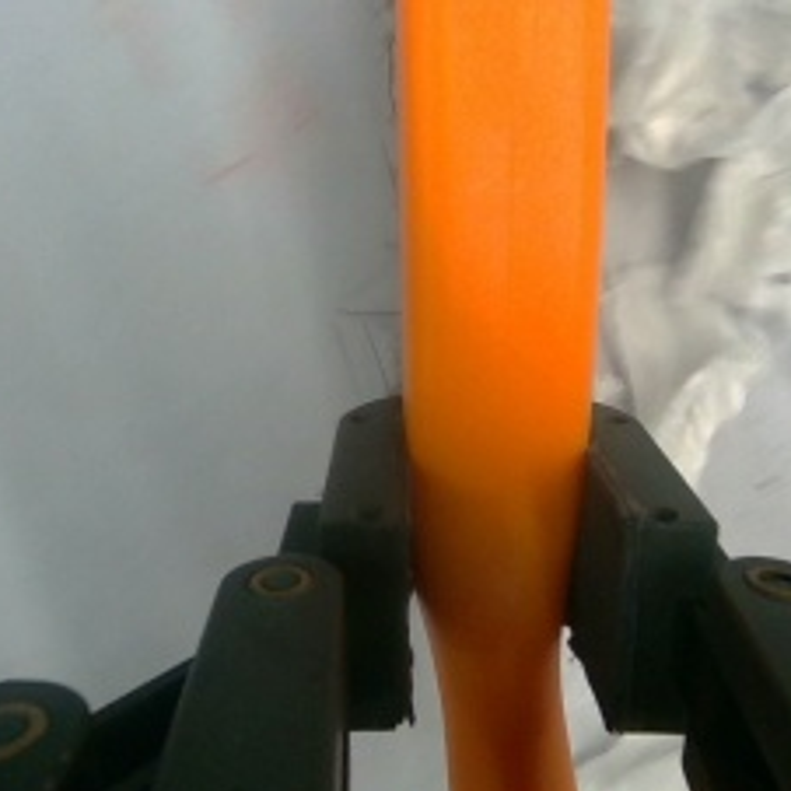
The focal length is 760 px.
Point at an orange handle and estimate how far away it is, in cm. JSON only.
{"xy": [502, 64], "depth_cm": 7.6}
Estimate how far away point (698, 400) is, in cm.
15.4
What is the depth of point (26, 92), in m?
0.15
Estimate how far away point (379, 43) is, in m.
0.15
